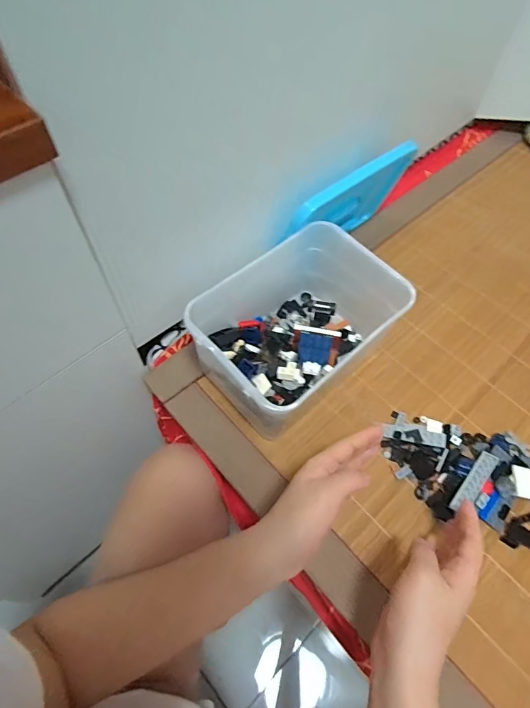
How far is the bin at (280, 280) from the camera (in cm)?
47.3
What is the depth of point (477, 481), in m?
0.441
